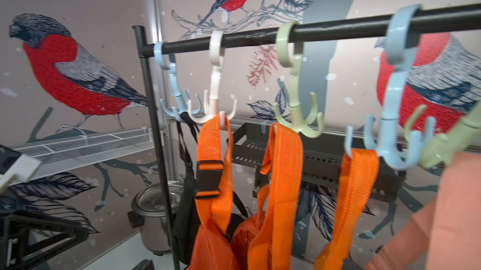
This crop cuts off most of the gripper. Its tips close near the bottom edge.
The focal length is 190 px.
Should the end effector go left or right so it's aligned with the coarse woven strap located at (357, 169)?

Confirmed: right.

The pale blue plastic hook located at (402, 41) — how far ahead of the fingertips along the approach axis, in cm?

11.9 centimeters forward.

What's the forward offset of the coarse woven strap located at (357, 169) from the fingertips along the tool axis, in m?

About 0.101 meters, forward only.

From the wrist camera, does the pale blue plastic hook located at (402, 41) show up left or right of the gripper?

I'd say right.

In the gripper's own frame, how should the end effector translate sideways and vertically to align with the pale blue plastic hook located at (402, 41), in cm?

It's 12.8 centimeters right and 10.3 centimeters up in the gripper's frame.

